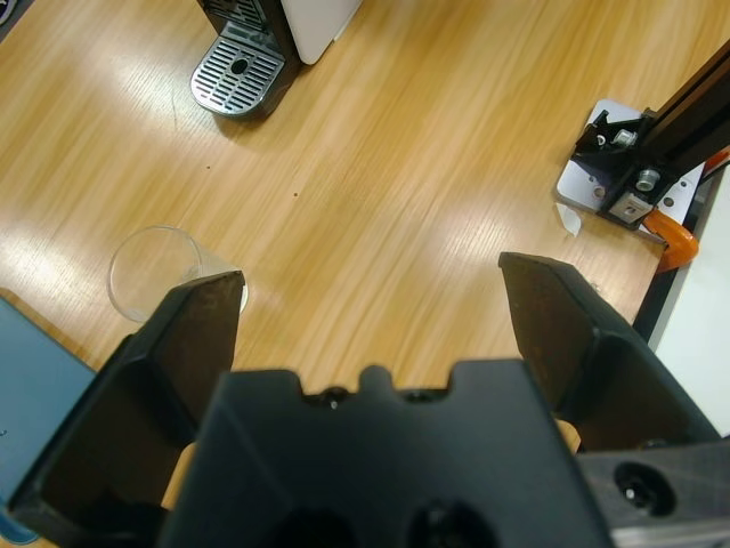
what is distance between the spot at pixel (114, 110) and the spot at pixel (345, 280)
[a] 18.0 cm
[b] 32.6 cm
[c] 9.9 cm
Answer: [b] 32.6 cm
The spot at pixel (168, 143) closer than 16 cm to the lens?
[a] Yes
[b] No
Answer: [b] No
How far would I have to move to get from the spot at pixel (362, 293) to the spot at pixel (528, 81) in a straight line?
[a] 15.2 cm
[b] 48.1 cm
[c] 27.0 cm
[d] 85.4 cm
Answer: [c] 27.0 cm
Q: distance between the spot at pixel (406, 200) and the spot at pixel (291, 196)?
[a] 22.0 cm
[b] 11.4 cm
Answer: [b] 11.4 cm
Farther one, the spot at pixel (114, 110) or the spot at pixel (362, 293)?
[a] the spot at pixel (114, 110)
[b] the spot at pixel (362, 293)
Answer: [a] the spot at pixel (114, 110)
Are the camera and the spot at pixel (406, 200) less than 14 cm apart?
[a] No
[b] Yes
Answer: [a] No
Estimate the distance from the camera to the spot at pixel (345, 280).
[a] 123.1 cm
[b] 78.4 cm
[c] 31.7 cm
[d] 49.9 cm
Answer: [c] 31.7 cm
